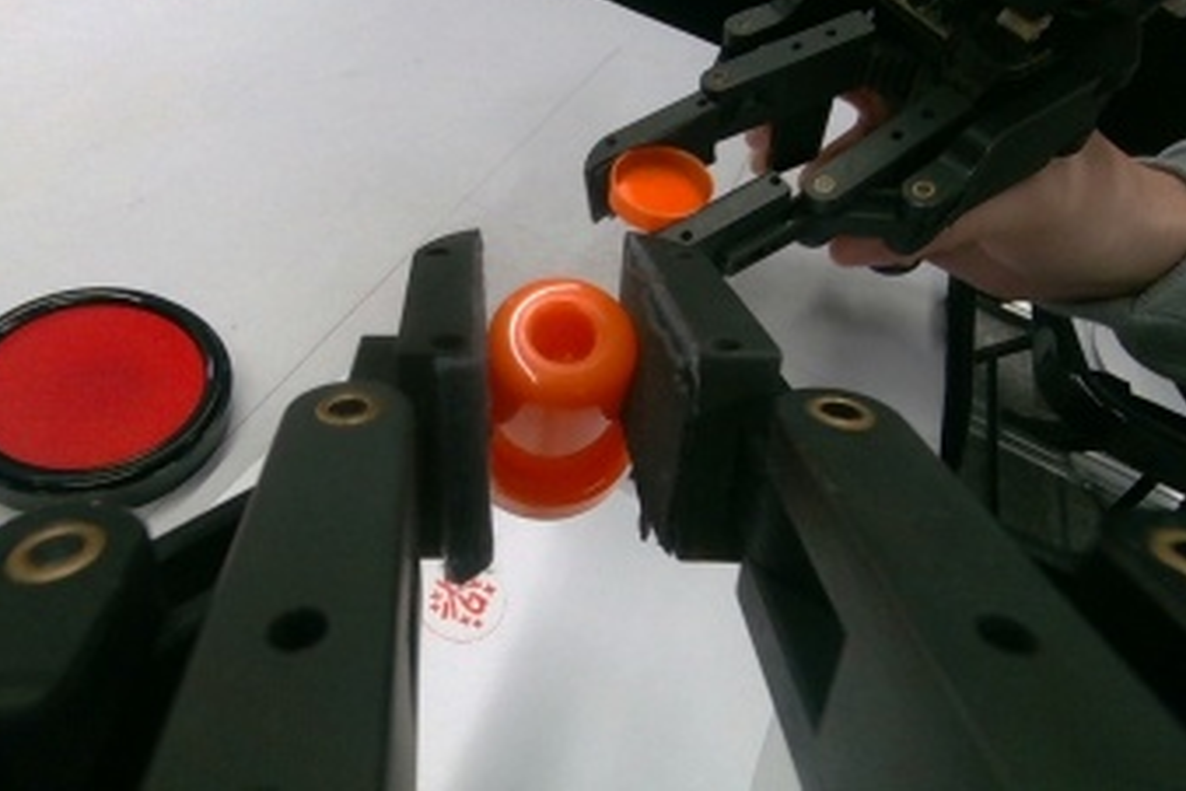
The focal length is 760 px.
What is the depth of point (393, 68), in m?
0.359
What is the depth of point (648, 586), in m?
0.208
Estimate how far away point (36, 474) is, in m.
0.177
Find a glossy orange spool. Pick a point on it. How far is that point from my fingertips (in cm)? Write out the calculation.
Where the fingertips would meet: at (534, 338), depth ≈ 10.8 cm
Glossy orange spool: at (565, 348), depth ≈ 9.8 cm
Forward = object depth − fingertip depth = 9.8 − 10.8 = -1.0 cm
Right of the fingertips ≈ 0.4 cm
Down from the fingertips ≈ 0.2 cm
Straight-line distance = √(forward² + right² + down²) = √((-1.0)² + 0.4² + 0.2²) = 1.1 cm
